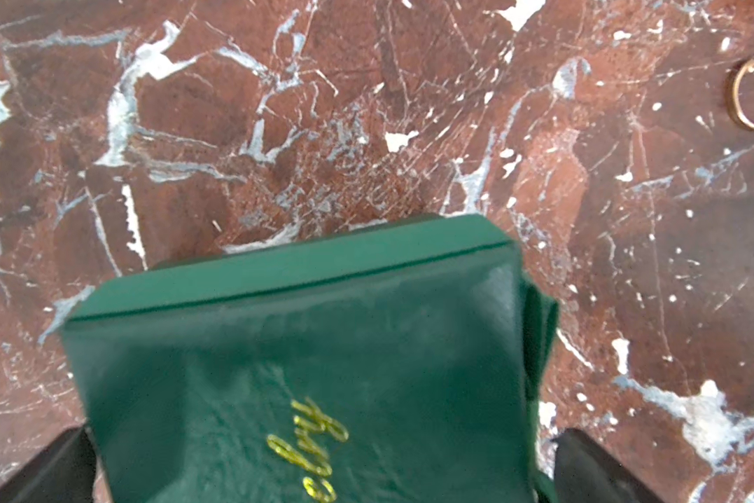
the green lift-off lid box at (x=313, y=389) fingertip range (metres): 0.019
